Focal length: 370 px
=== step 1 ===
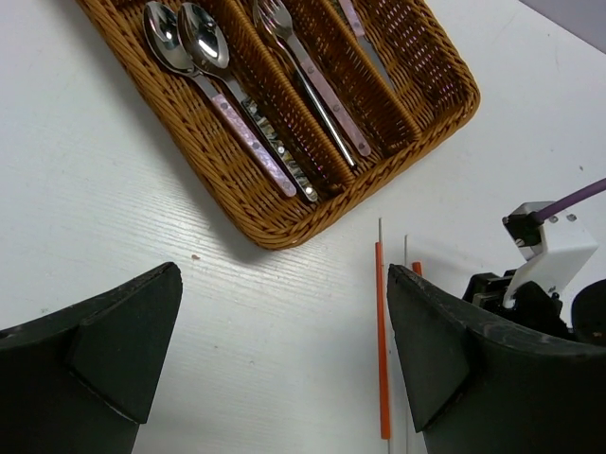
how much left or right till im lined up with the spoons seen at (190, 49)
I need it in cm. left 9 centimeters
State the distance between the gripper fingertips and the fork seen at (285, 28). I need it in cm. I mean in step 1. 31 centimeters
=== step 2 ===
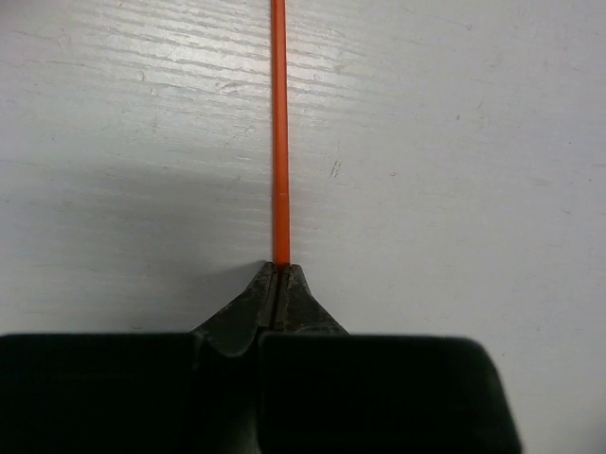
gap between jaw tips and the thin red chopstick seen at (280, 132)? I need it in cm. 5 centimeters
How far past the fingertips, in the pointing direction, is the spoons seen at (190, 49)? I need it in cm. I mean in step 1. 25 centimeters
